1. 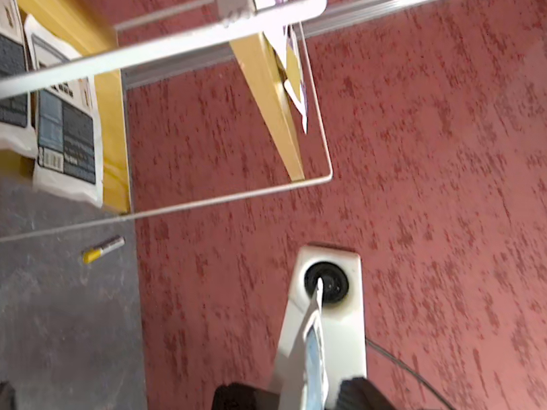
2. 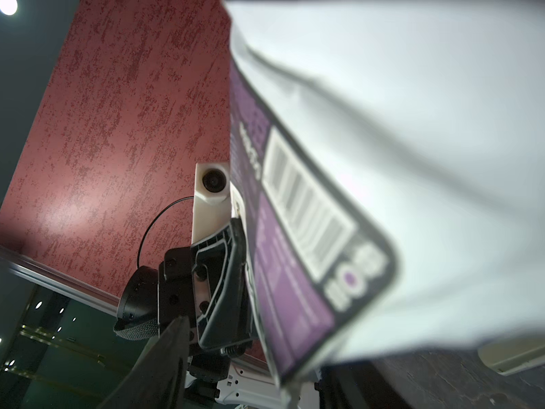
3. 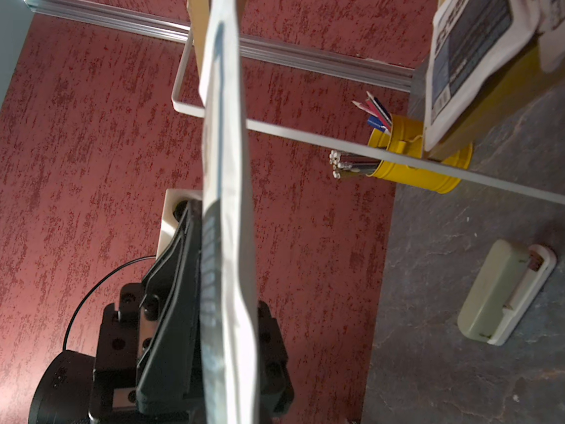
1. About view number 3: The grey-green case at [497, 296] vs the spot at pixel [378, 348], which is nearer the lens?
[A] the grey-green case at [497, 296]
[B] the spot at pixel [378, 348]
[A]
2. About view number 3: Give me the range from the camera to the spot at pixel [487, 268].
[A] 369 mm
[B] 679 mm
[A]
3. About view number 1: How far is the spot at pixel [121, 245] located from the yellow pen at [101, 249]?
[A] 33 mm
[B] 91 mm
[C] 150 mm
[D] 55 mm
[B]
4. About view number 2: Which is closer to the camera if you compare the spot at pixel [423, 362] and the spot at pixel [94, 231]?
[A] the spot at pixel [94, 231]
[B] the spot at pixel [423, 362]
[B]
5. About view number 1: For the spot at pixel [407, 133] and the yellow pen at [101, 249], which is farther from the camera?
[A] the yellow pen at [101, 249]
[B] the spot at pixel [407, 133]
[B]
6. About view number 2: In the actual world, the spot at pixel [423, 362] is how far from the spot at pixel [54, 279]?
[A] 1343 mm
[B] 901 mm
[B]
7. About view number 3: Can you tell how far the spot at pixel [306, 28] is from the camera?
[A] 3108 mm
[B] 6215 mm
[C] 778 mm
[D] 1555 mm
[C]
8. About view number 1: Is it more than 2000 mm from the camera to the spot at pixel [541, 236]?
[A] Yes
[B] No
[B]
